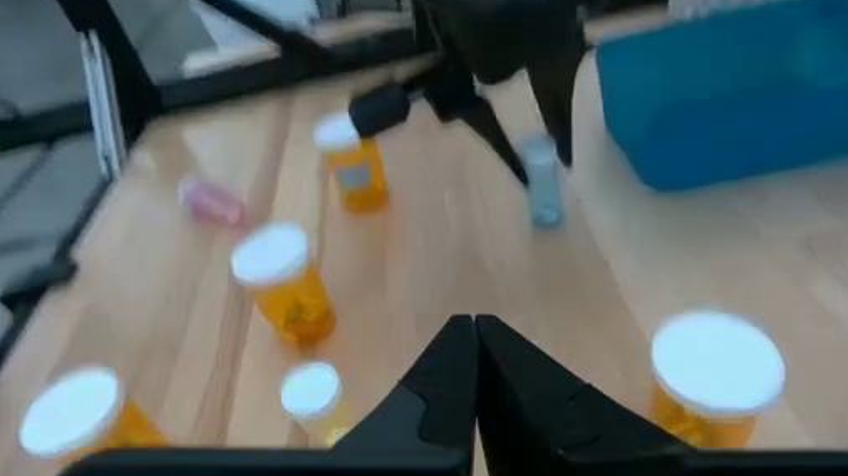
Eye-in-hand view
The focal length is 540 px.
Which way should I jog the tool to line it up with the blue bin seen at [723, 113], left or right? Use a full sentence. Horizontally, the blue bin seen at [723, 113] is offset from the gripper to the right.
how much further forward from fingertips to the blue bin seen at [723, 113]
Use a full sentence. In the pointing direction, the distance still to close between the jaws and the blue bin seen at [723, 113] is 9.3 inches.
